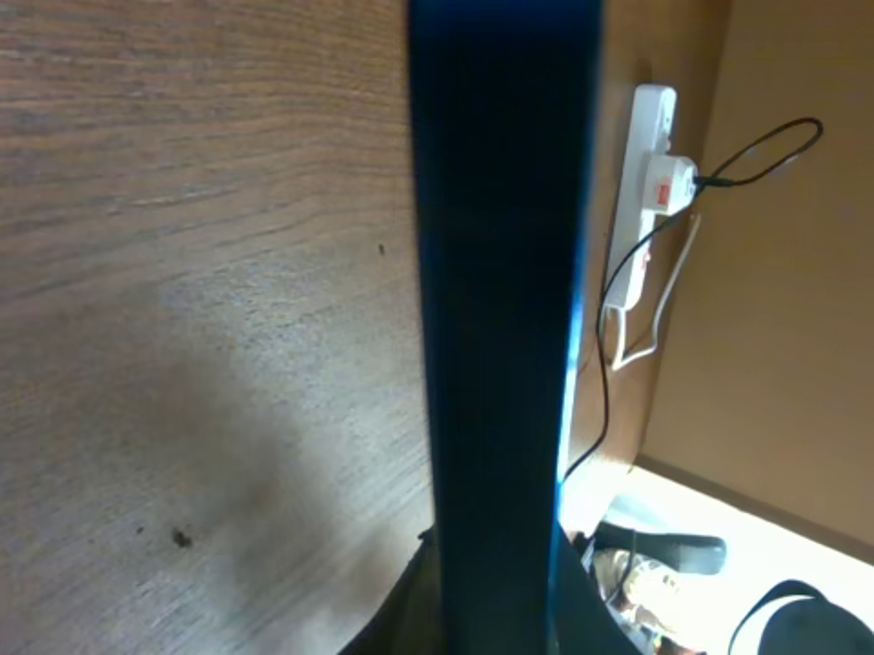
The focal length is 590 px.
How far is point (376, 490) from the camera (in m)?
0.299
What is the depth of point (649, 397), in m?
0.991
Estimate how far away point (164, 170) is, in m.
0.163
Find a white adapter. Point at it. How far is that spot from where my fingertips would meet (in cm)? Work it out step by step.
Where the fingertips would meet: at (501, 538), depth ≈ 9.5 cm
White adapter: at (658, 182), depth ≈ 51.5 cm
Forward = object depth − fingertip depth = 51.5 − 9.5 = 42.0 cm
Right of the fingertips ≈ 13.3 cm
Down from the fingertips ≈ -16.2 cm
Distance = √(forward² + right² + down²) = √(42.0² + 13.3² + (-16.2)²) = 46.9 cm
